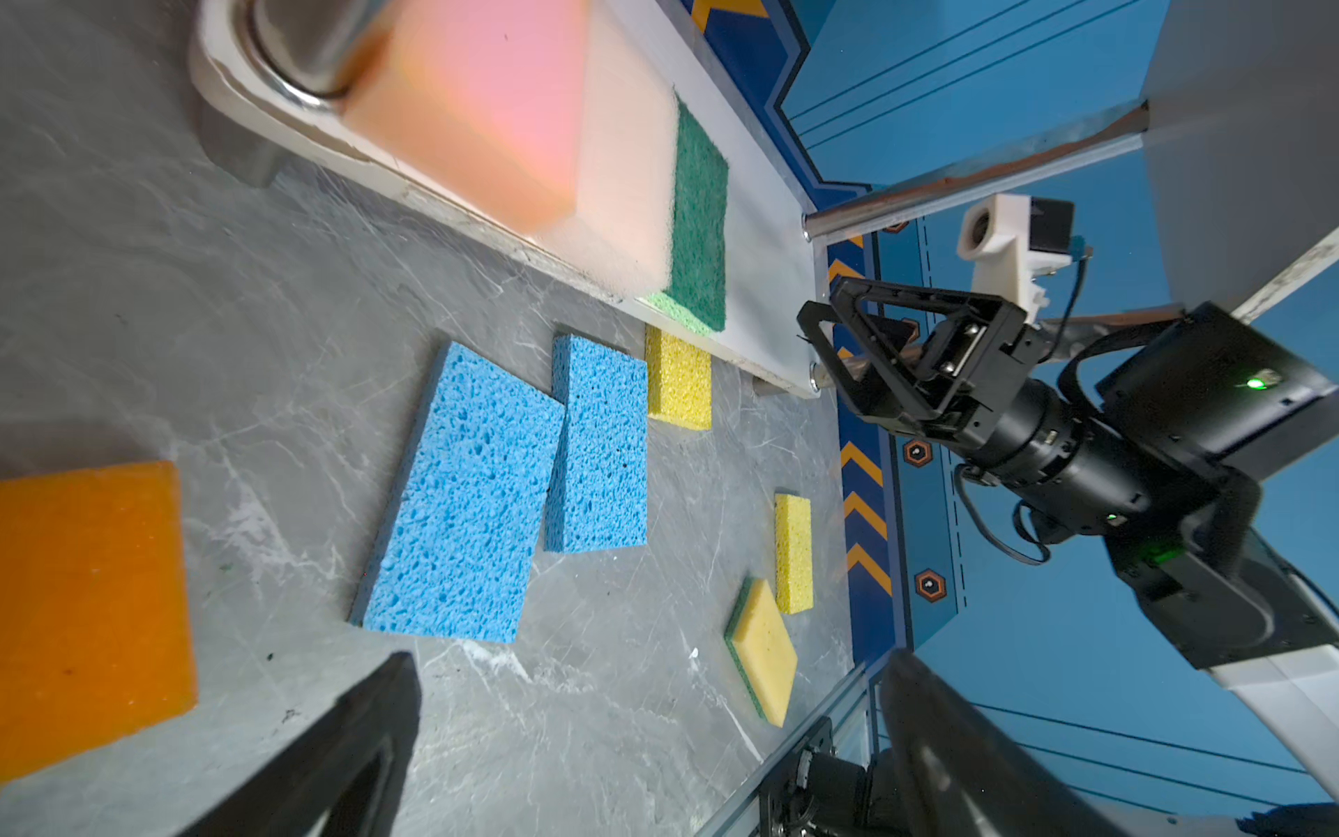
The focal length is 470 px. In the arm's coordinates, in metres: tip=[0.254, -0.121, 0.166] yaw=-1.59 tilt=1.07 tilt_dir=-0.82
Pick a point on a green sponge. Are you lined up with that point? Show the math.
Green sponge: at (690, 300)
Spot straight below the gripper: (332, 600)
Gap right in the image: about 0.131 m
Gap up in the image: about 0.141 m
Image right, in the arm's axes = (cos(yaw), sin(yaw)) = (cos(-1.59), sin(-1.59)) = (-0.019, -1.000)
Image up, in the arm's axes = (-sin(yaw), cos(yaw)) = (1.000, -0.019)
Move = gap right * image right + gap up * image up = 0.131 * (-0.019, -1.000) + 0.141 * (1.000, -0.019) = (0.139, -0.134) m
Goal = tip + move = (0.254, -0.121) + (0.139, -0.134) = (0.393, -0.255) m
Length of the move = sqrt(0.139^2 + (-0.134)^2) = 0.193 m
Lined up (within 0.02 m)? 0.193 >= 0.02, so no
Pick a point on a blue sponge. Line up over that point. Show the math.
Blue sponge: at (448, 573)
Spot straight below the gripper: (332, 600)
Gap right in the image: about 0.040 m
Gap up in the image: about 0.007 m
Image right, in the arm's axes = (cos(yaw), sin(yaw)) = (cos(-1.59), sin(-1.59)) = (-0.019, -1.000)
Image up, in the arm's axes = (-sin(yaw), cos(yaw)) = (1.000, -0.019)
Move = gap right * image right + gap up * image up = 0.040 * (-0.019, -1.000) + 0.007 * (1.000, -0.019) = (0.006, -0.040) m
Goal = tip + move = (0.254, -0.121) + (0.006, -0.040) = (0.260, -0.161) m
Length of the move = sqrt(0.006^2 + (-0.040)^2) = 0.040 m
Lined up before the move (within 0.02 m)? 0.040 >= 0.02, so no
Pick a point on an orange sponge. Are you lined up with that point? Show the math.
Orange sponge: at (95, 620)
Spot straight below the gripper: (332, 600)
Gap right in the image: about -0.063 m
Gap up in the image: about 0.006 m, after correcting for the viewing angle (in raw pixels, the point is below the landing spot)
Image right, in the arm's axes = (cos(yaw), sin(yaw)) = (cos(-1.59), sin(-1.59)) = (-0.019, -1.000)
Image up, in the arm's axes = (-sin(yaw), cos(yaw)) = (1.000, -0.019)
Move = gap right * image right + gap up * image up = -0.063 * (-0.019, -1.000) + 0.006 * (1.000, -0.019) = (0.007, 0.063) m
Goal = tip + move = (0.254, -0.121) + (0.007, 0.063) = (0.261, -0.058) m
Length of the move = sqrt(0.007^2 + 0.063^2) = 0.063 m
Lined up (within 0.02 m)? 0.063 >= 0.02, so no
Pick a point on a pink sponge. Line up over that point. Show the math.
Pink sponge: at (467, 94)
Spot straight below the gripper: (332, 600)
Gap right in the image: about -0.015 m, after correcting for the viewing angle (in raw pixels, the point is right of the landing spot)
Gap up in the image: about 0.150 m
Image right, in the arm's axes = (cos(yaw), sin(yaw)) = (cos(-1.59), sin(-1.59)) = (-0.019, -1.000)
Image up, in the arm's axes = (-sin(yaw), cos(yaw)) = (1.000, -0.019)
Move = gap right * image right + gap up * image up = -0.015 * (-0.019, -1.000) + 0.150 * (1.000, -0.019) = (0.150, 0.012) m
Goal = tip + move = (0.254, -0.121) + (0.150, 0.012) = (0.404, -0.109) m
Length of the move = sqrt(0.150^2 + 0.012^2) = 0.150 m
Lined up before the move (within 0.02 m)? 0.150 >= 0.02, so no
